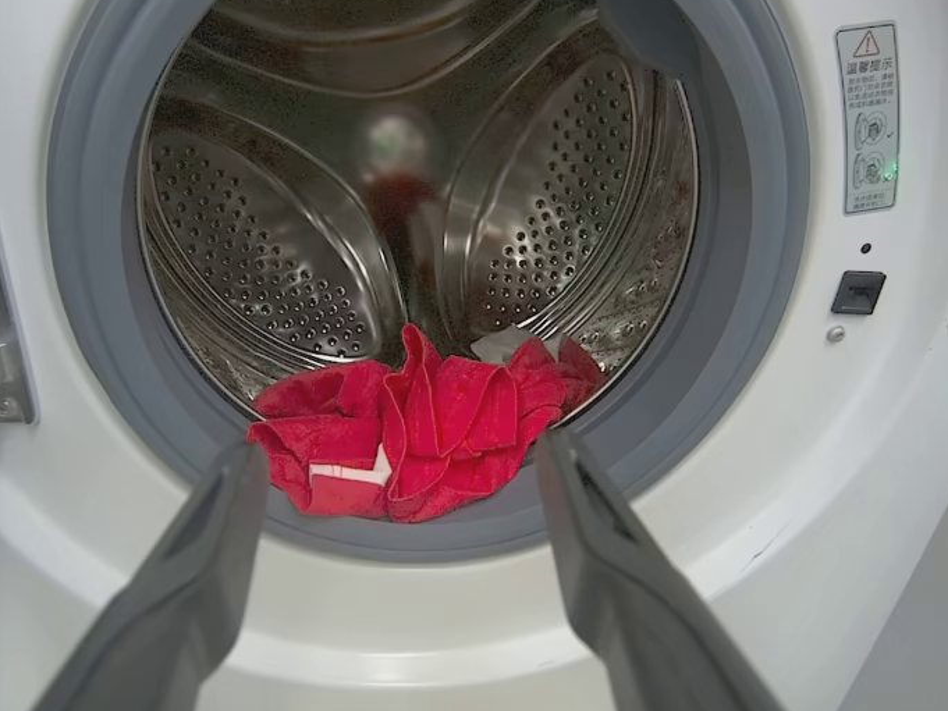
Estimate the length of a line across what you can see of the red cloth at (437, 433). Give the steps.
Physical size ≈ 8.4 cm
Opposite edges: (406, 362), (467, 501)
Apparent size = √((467 - 406)² + (501 - 362)²) = 152 px
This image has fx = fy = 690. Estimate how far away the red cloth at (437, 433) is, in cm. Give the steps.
Distance = focal length · physical size / apparent size = 690 · 8.4 / 152 = 38.1 cm
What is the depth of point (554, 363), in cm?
41.4
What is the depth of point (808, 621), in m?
0.377
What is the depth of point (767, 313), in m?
0.306
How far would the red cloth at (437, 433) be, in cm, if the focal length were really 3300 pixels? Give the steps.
Distance = focal length · physical size / apparent size = 3300 · 8.4 / 152 = 182.4 cm
